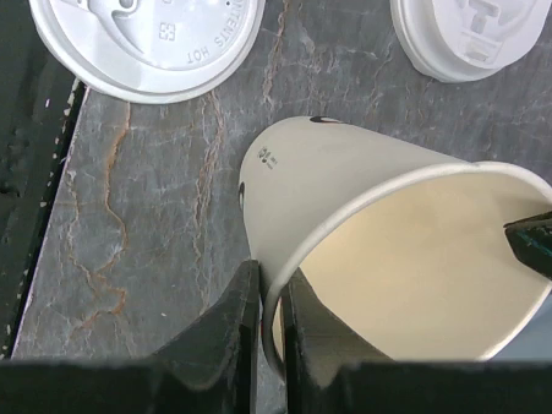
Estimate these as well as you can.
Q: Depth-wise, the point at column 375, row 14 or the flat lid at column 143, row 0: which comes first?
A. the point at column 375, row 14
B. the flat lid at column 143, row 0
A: B.
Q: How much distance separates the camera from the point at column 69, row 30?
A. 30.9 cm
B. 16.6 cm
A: B.
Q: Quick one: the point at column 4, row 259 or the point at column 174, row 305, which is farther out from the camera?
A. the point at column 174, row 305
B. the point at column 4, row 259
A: A.
